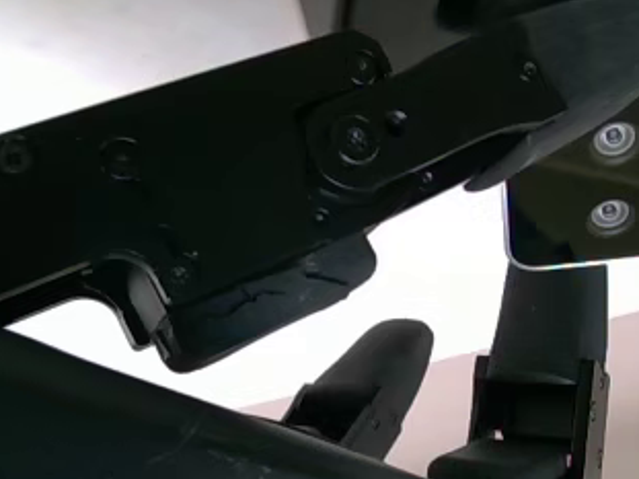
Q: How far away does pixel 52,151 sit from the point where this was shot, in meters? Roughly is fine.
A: 0.08 m
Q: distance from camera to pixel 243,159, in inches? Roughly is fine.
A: 3 in
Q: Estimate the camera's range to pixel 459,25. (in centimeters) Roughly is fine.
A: 18 cm
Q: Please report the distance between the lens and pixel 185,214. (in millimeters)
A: 82 mm
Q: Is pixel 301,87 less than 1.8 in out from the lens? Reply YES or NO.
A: NO
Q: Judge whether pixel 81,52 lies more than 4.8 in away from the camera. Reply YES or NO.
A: YES
